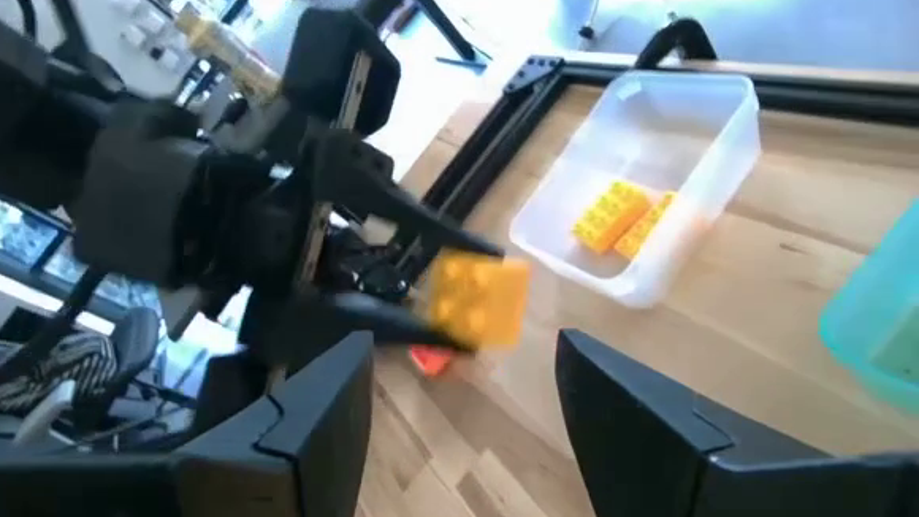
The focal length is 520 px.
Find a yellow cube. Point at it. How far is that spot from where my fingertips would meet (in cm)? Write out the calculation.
Where the fingertips would meet: pixel (472, 350), depth ≈ 10.9 cm
Yellow cube: pixel (477, 298), depth ≈ 20.0 cm
Forward = object depth - fingertip depth = 20.0 - 10.9 = 9.1 cm
Right of the fingertips ≈ 1.1 cm
Down from the fingertips ≈ -0.5 cm
Straight-line distance = √(forward² + right² + down²) = √(9.1² + 1.1² + (-0.5)²) = 9.2 cm
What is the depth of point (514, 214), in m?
0.563
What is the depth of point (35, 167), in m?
0.189
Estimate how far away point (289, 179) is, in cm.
21.2
